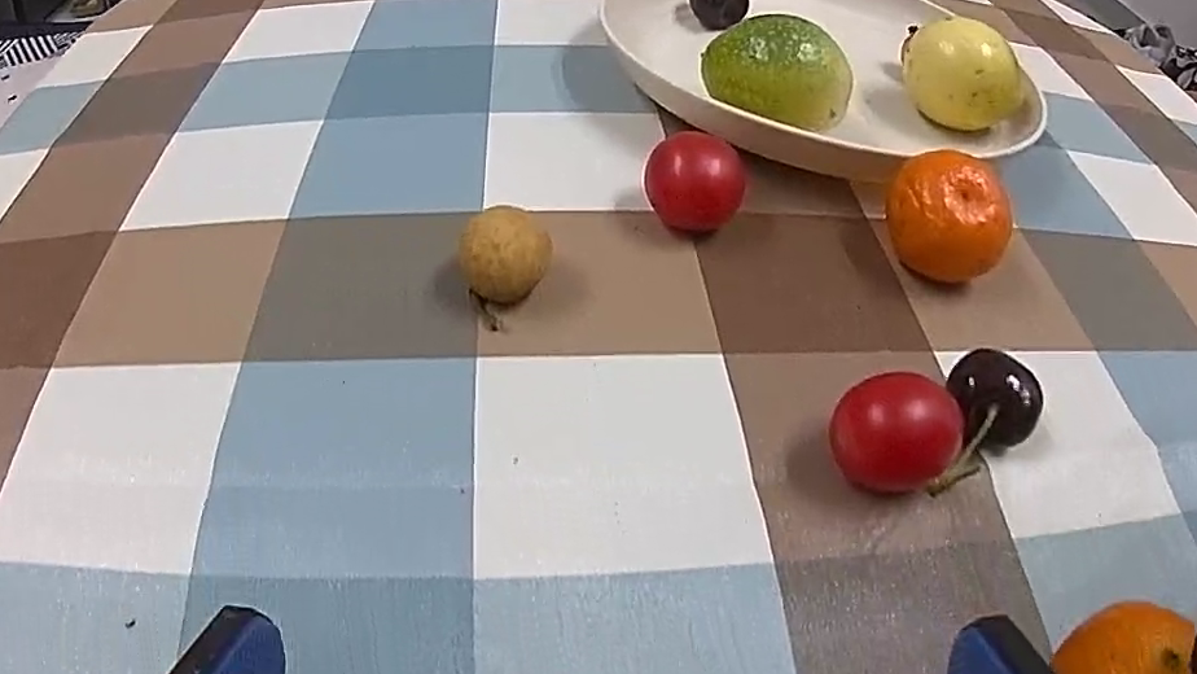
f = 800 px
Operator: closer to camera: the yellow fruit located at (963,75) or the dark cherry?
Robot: the yellow fruit
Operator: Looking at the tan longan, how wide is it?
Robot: 25 mm
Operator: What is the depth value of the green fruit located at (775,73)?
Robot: 247 mm
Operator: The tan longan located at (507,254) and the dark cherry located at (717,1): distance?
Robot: 209 mm
